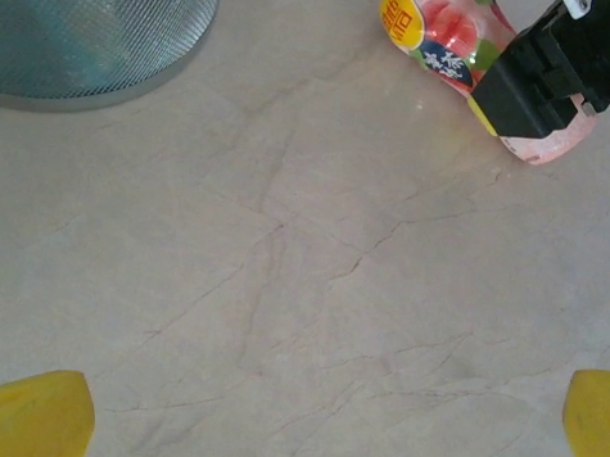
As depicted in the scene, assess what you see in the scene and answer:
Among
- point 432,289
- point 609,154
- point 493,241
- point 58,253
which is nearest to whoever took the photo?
point 58,253

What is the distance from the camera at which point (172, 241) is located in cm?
29.9

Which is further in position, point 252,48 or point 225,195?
point 252,48

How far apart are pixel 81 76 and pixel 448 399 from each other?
0.937ft

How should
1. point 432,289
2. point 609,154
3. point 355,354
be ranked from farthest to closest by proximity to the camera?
point 609,154 → point 432,289 → point 355,354

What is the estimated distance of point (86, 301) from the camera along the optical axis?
10.96 inches

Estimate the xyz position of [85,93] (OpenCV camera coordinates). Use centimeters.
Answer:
(-12.6, -7.8, 29.0)

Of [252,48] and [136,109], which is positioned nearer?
[136,109]

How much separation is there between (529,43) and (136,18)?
0.217 metres

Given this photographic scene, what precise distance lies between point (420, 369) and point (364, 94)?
19.5 cm

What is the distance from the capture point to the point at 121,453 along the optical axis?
0.262m

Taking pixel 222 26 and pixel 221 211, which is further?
pixel 222 26

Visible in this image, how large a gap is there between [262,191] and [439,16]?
0.167 m

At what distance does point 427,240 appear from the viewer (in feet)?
1.123

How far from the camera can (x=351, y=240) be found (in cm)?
32.8

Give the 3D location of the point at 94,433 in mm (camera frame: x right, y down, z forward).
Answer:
(-106, 103, 261)

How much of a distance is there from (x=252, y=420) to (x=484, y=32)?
0.286 m

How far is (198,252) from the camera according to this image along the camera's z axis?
30.1cm

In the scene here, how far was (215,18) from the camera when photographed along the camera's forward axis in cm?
34.7

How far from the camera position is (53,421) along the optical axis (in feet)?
0.275

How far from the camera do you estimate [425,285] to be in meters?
0.332

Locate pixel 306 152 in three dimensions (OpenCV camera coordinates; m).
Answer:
(0.001, -0.052, 0.339)

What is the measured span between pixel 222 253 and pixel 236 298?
0.028 m
